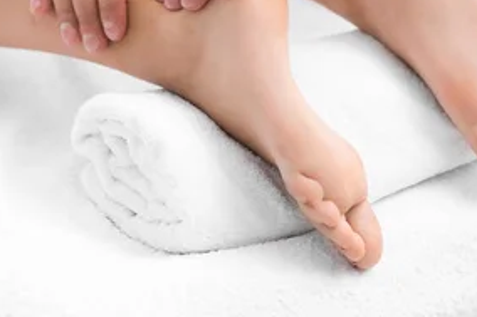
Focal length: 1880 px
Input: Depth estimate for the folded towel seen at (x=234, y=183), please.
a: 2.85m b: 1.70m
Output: b
